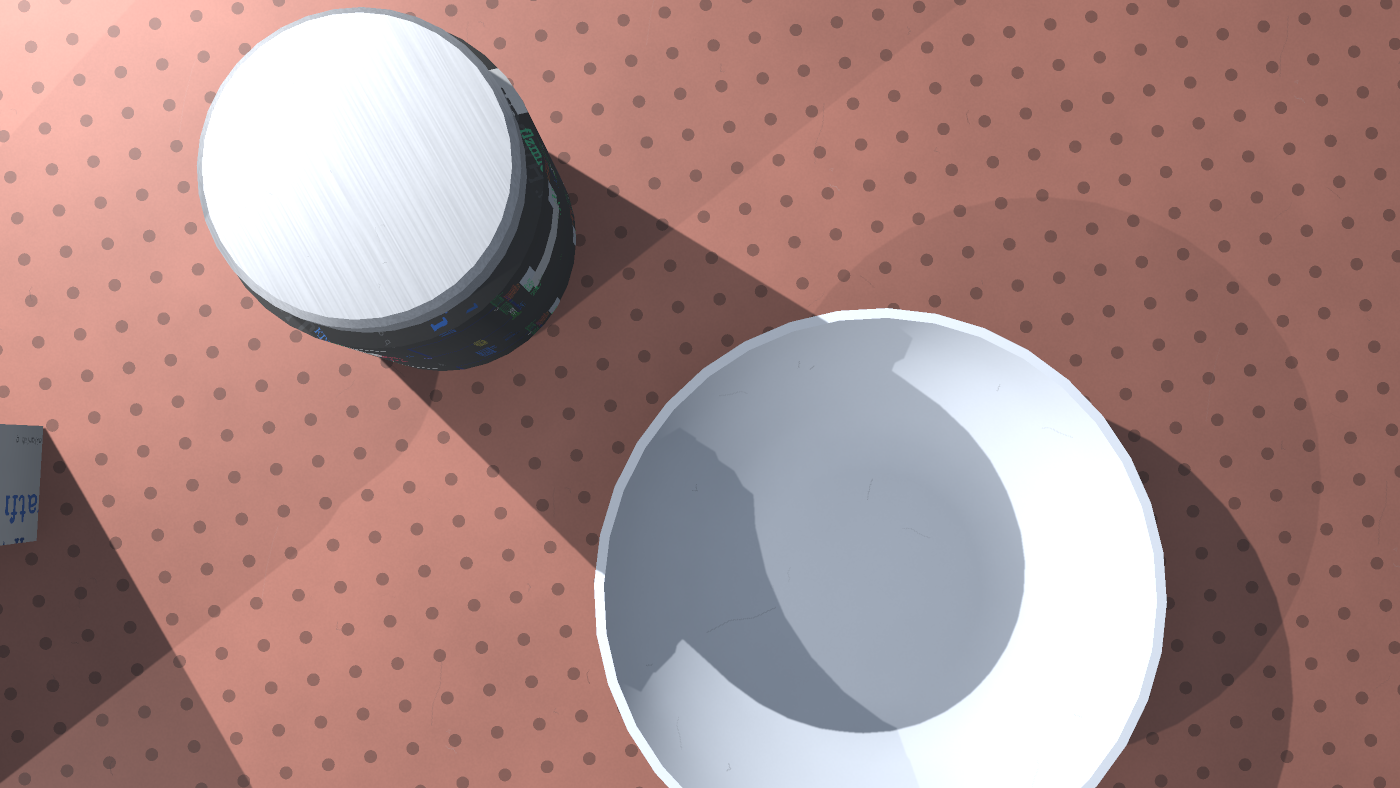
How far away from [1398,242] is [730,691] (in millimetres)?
266

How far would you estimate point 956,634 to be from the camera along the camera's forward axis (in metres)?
0.445

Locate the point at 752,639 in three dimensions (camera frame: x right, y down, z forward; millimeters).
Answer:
(17, 80, 445)

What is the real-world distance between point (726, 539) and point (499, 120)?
17.0cm

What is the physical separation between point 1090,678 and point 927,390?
103 millimetres

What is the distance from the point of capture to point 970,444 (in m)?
0.444

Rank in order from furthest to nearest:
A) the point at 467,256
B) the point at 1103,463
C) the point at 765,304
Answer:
1. the point at 765,304
2. the point at 1103,463
3. the point at 467,256

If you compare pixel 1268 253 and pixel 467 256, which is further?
pixel 1268 253

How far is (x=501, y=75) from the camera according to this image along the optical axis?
35.4 cm

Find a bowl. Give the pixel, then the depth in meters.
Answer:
(880, 567), 0.446 meters

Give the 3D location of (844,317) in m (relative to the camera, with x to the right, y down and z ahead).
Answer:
(0.044, -0.023, 0.419)

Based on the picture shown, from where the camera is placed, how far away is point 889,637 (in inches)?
17.52

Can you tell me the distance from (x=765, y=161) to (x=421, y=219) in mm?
156

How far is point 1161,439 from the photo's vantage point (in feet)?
1.483

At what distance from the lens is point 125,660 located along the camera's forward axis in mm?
448

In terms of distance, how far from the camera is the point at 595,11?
1.503 ft

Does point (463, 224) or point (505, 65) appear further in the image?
point (505, 65)

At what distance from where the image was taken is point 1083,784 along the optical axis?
0.413 meters
